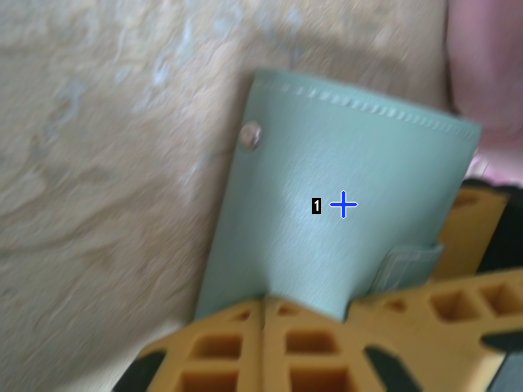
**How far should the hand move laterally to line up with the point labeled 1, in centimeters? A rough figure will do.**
right: 2 cm

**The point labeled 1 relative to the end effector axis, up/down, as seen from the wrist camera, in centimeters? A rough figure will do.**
up: 3 cm

